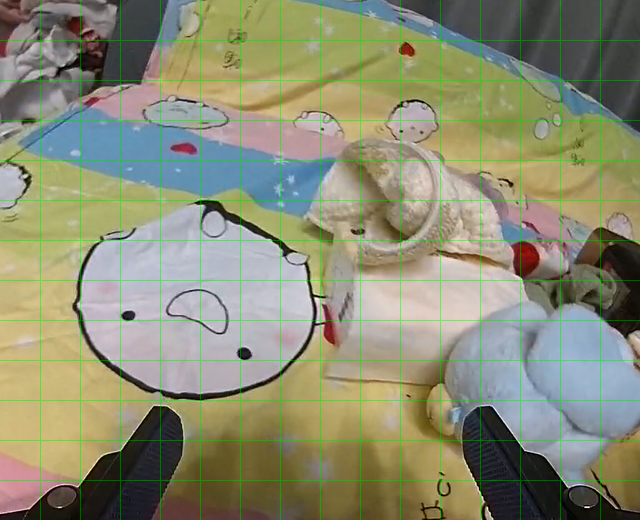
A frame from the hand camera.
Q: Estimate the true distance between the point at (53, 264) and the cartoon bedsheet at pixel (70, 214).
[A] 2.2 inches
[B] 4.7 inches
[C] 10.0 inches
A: A
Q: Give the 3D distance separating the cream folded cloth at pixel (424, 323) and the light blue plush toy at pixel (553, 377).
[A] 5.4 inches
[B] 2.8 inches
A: B
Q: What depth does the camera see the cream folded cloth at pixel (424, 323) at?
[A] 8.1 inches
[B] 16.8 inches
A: A
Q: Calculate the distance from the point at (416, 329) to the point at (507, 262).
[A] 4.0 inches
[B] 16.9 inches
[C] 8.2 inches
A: A
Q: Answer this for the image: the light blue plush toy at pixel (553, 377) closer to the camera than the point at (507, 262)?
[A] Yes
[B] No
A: A
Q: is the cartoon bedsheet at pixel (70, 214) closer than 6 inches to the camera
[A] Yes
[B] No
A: B
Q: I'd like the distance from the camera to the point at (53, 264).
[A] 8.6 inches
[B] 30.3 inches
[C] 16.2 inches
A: A
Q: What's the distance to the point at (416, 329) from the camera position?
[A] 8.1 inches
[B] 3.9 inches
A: A
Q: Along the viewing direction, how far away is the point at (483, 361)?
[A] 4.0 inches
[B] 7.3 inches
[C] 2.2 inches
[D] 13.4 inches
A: B
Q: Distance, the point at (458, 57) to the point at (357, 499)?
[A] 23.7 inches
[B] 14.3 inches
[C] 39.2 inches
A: A
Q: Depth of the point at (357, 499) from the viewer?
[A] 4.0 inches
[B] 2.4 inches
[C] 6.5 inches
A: C
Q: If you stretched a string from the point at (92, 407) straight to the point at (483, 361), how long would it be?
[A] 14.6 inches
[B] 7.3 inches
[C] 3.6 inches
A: B
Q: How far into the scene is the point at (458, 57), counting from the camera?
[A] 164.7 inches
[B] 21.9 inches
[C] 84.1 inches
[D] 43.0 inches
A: B
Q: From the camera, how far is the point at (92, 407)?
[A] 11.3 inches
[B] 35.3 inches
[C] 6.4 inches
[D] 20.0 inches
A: C
